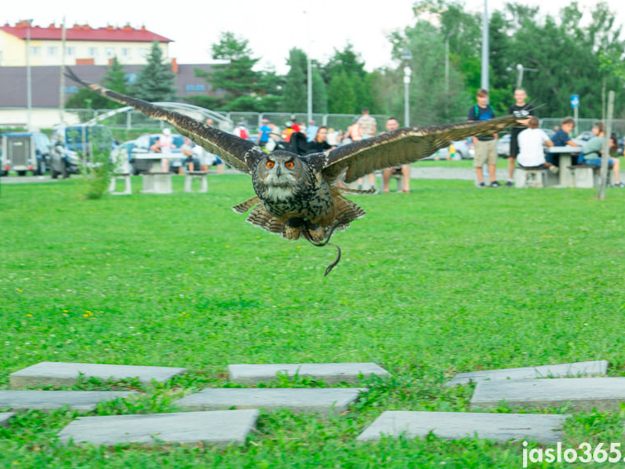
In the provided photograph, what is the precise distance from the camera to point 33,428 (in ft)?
14.6

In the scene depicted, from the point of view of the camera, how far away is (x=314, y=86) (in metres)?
73.9

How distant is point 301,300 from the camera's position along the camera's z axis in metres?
7.79

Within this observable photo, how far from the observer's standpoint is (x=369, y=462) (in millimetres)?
3880

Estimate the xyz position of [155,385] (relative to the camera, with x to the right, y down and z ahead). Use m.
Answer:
(-1.03, 0.98, 5.22)

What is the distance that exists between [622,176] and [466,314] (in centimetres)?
2050

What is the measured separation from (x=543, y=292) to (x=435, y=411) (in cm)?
361

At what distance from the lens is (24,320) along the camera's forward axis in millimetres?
7040

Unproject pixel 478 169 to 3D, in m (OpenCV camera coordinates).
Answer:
(4.21, -1.65, 20.25)

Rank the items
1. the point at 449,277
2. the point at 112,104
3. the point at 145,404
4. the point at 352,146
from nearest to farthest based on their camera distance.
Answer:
the point at 145,404 < the point at 352,146 < the point at 449,277 < the point at 112,104

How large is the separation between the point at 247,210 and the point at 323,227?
0.82 metres

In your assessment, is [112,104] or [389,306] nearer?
[389,306]

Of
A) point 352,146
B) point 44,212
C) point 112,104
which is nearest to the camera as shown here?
point 352,146

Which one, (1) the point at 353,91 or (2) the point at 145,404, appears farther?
(1) the point at 353,91

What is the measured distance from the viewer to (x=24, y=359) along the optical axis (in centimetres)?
589

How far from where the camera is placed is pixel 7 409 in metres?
4.68

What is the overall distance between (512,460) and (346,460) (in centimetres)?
80

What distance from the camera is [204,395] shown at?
4.93m

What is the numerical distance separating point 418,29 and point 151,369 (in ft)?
243

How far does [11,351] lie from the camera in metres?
6.09

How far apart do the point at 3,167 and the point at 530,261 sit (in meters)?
29.8

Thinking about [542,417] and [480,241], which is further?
[480,241]

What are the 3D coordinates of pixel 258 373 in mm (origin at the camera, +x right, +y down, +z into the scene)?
(-363, 940, 5393)
